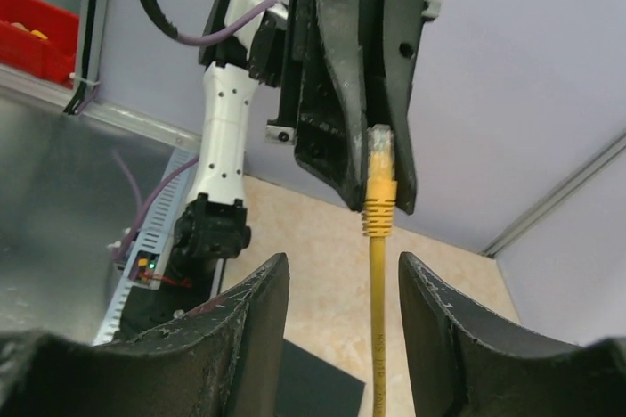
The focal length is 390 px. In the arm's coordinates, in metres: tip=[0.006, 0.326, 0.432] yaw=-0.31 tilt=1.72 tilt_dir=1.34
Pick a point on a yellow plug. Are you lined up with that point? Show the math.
Yellow plug: at (381, 184)
Going straight down, the gripper lands: below the picture
Gap right in the picture ≈ 0.000 m
Gap up in the picture ≈ 0.017 m
Picture right, in the arm's axes = (cos(yaw), sin(yaw)) = (cos(-0.31), sin(-0.31)) = (0.952, -0.305)
Picture up, in the arm's axes = (-sin(yaw), cos(yaw)) = (0.305, 0.952)
Move = gap right * picture right + gap up * picture up = 0.000 * (0.952, -0.305) + 0.017 * (0.305, 0.952) = (0.005, 0.016) m
Goal = tip + move = (0.006, 0.326) + (0.005, 0.016) = (0.011, 0.342) m
Length of the move = sqrt(0.005^2 + 0.016^2) = 0.017 m
Lined up (within 0.02 m)? 0.017 < 0.02, so yes
